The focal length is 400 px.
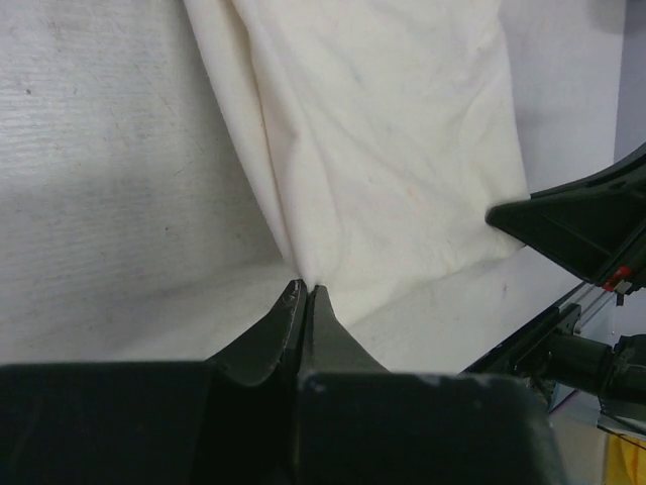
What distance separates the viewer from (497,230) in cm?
30.6

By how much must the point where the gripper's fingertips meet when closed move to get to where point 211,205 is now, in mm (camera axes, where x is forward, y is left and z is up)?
(44, 48, 37)

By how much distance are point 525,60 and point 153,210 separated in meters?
0.38

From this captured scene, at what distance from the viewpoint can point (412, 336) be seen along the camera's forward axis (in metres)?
0.31

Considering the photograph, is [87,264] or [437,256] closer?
[87,264]

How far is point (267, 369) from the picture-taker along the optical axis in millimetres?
72

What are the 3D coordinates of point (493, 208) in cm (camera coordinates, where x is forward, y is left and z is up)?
(29.3, -12.7, 2.8)

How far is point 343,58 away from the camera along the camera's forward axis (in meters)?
0.22

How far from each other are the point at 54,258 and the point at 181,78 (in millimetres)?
93

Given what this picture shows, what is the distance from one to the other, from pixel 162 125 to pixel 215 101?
0.096 ft

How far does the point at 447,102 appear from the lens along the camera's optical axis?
27.6 centimetres

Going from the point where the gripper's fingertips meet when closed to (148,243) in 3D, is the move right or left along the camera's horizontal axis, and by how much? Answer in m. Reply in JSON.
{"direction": "left", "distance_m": 0.072}

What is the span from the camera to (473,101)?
0.29 meters

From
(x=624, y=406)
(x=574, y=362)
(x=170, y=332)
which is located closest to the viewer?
(x=170, y=332)

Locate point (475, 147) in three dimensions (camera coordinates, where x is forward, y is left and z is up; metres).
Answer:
(0.295, -0.116, 0.075)

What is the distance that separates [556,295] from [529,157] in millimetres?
202

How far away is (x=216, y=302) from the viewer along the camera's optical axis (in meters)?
0.20

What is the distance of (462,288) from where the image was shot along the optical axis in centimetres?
35.5

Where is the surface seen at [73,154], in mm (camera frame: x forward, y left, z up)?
(154, 97, 36)

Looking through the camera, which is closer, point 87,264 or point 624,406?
point 87,264

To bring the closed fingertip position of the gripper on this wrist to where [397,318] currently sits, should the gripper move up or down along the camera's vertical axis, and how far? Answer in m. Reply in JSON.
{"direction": "down", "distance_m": 0.036}

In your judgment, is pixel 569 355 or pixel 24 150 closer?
pixel 24 150

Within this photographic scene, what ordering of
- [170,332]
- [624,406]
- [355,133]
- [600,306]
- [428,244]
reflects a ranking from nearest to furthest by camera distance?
[170,332]
[355,133]
[428,244]
[624,406]
[600,306]

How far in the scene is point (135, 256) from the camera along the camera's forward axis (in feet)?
0.57

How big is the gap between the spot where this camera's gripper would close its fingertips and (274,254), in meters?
0.07

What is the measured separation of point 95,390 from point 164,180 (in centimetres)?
15.9

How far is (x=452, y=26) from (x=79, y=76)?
0.24m
